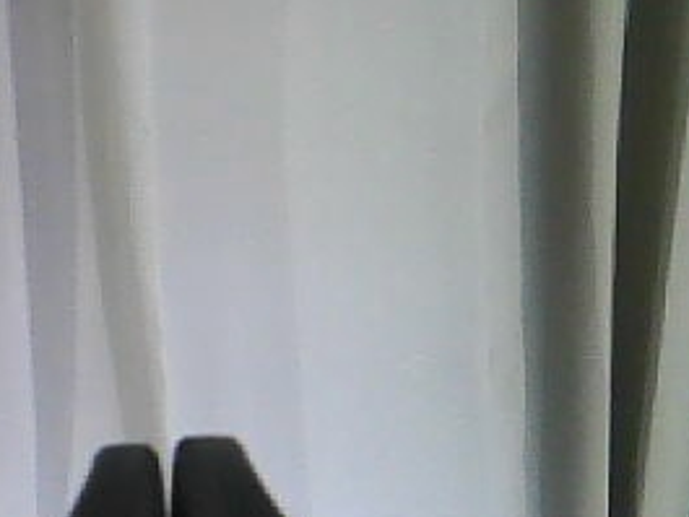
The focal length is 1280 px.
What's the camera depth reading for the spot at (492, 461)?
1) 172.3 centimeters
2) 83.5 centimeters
2
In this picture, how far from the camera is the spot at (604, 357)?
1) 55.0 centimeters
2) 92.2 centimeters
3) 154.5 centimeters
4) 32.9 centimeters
2
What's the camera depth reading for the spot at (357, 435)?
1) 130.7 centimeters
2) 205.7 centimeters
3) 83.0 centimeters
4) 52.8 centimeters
3
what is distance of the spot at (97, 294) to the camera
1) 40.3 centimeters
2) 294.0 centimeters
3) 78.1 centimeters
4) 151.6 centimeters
3
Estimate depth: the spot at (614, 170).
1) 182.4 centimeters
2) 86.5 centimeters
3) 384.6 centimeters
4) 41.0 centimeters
2
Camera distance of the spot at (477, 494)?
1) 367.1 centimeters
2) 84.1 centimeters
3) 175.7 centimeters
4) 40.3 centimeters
2
